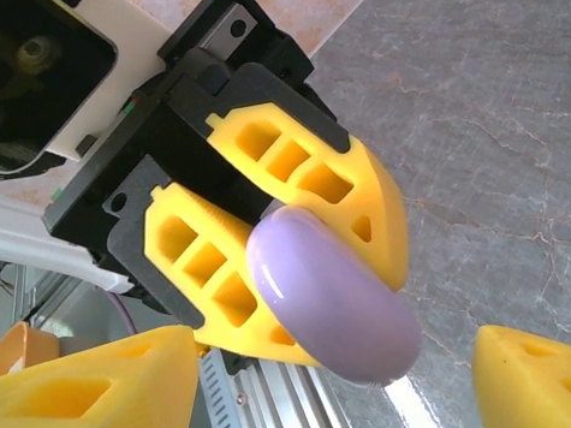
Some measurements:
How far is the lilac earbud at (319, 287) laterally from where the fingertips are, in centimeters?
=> Left: 0.3cm.
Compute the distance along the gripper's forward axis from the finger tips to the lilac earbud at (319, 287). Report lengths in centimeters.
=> 1.0cm.
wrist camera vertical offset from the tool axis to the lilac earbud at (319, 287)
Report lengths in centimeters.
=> Up: 0.7cm.
